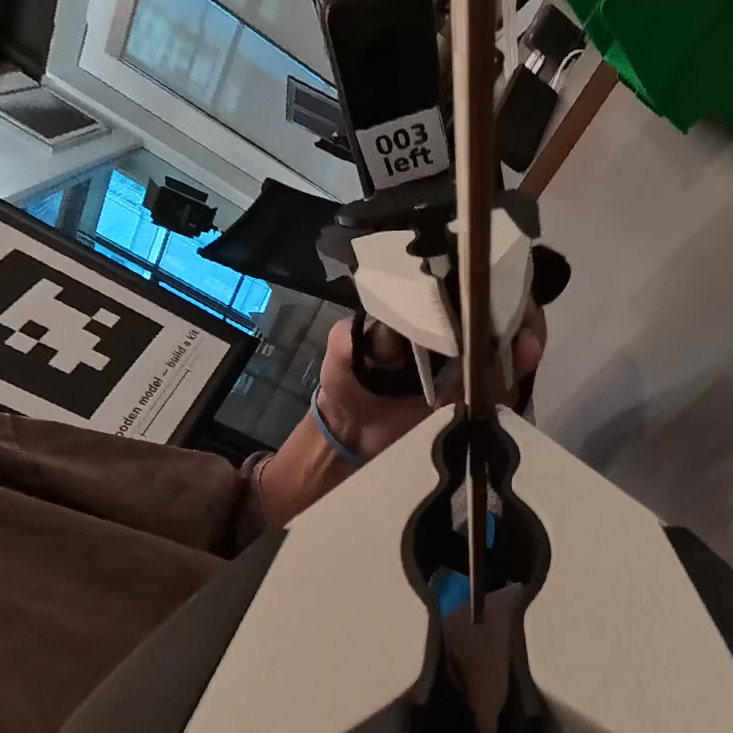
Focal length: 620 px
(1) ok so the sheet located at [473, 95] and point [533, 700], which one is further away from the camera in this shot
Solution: The sheet located at [473, 95], it's more distant.
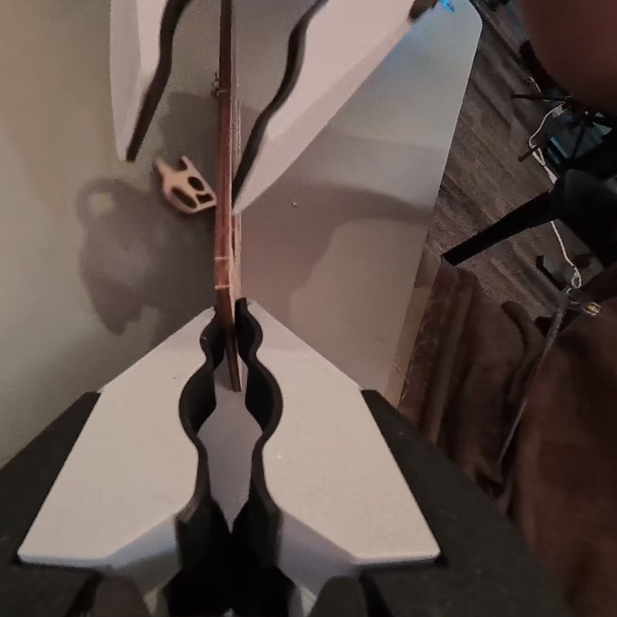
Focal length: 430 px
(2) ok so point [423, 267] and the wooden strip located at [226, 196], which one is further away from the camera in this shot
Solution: Point [423, 267], it's more distant.
